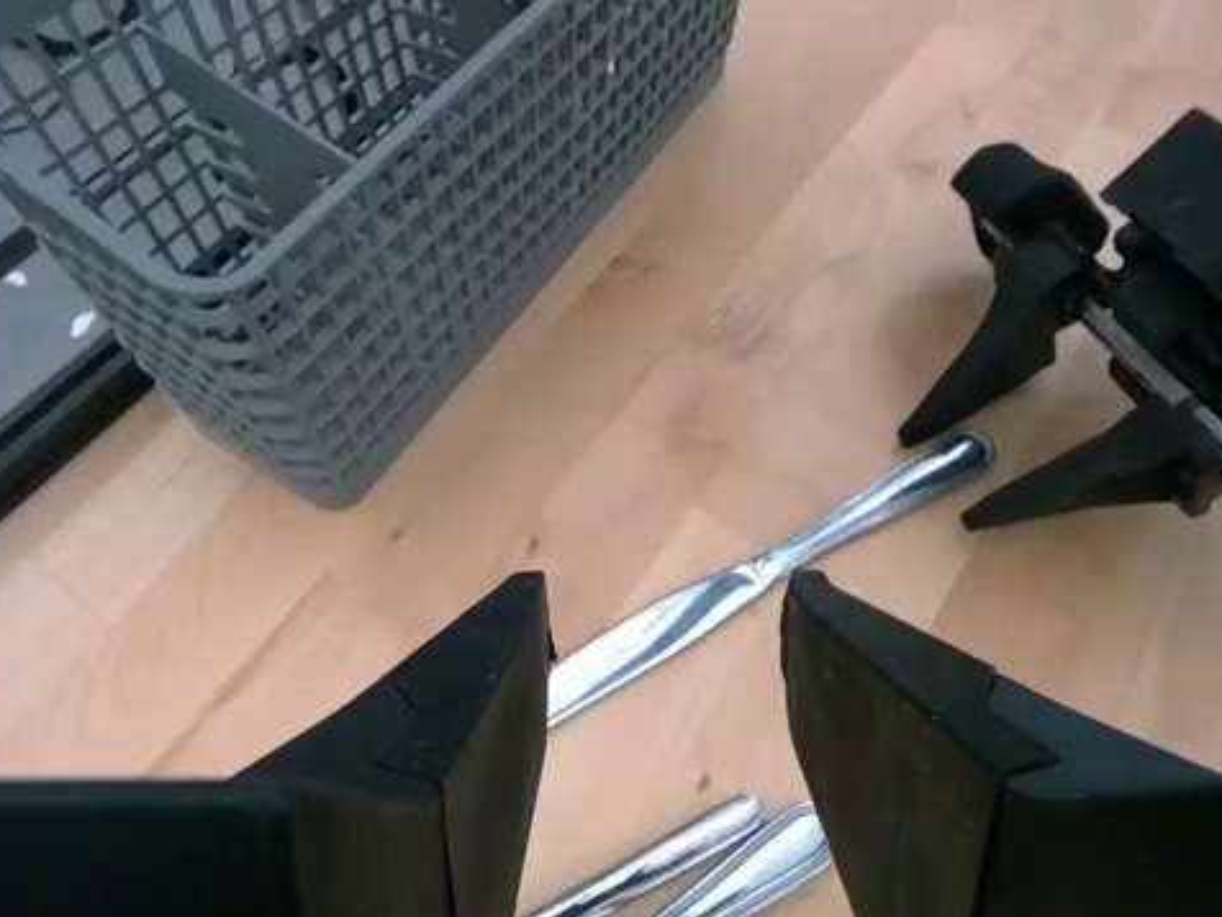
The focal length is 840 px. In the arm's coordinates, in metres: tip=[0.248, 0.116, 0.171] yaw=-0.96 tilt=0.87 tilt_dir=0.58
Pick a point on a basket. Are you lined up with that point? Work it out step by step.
Basket: at (424, 132)
Spot straight below the gripper: (607, 810)
Gap right in the picture: about -0.053 m
Gap up in the picture: about 0.152 m
Picture right, in the arm's axes = (cos(yaw), sin(yaw)) = (cos(-0.96), sin(-0.96)) = (0.574, -0.819)
Picture up, in the arm's axes = (-sin(yaw), cos(yaw)) = (0.819, 0.574)
Move = gap right * picture right + gap up * picture up = -0.053 * (0.574, -0.819) + 0.152 * (0.819, 0.574) = (0.094, 0.131) m
New position = tip + move = (0.248, 0.116) + (0.094, 0.131) = (0.342, 0.247) m
Distance to move = sqrt(0.094^2 + 0.131^2) = 0.161 m
Lined up (within 0.02 m)? 0.161 >= 0.02, so no
